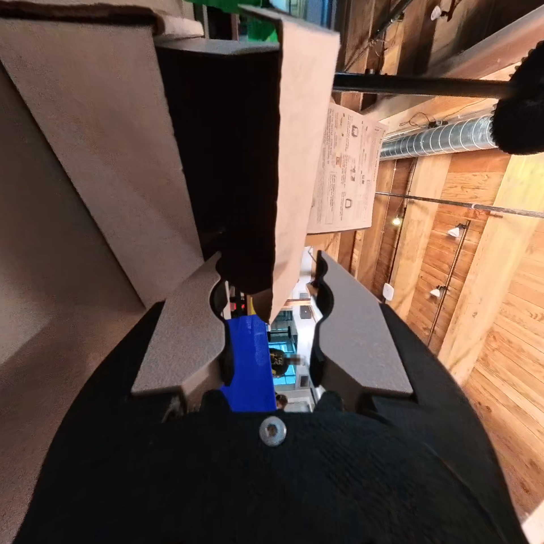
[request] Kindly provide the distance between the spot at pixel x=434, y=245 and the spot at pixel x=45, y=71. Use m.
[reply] ~4.087 m
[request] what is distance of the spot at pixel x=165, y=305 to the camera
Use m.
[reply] It's roughly 0.089 m from the lens.
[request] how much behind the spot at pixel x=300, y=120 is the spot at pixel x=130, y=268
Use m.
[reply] by 0.048 m
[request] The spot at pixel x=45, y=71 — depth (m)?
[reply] 0.078 m, roughly.
